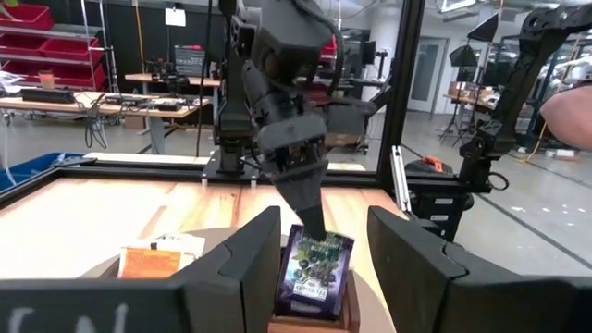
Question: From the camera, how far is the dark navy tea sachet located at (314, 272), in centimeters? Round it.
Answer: 30 centimeters

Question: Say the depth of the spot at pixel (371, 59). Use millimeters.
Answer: 4115 millimeters

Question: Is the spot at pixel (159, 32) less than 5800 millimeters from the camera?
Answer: Yes

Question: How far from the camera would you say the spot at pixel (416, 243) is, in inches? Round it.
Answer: 3 inches

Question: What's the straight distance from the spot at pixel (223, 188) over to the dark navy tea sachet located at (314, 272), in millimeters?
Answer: 398 millimeters

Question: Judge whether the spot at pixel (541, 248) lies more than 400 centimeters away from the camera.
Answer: No

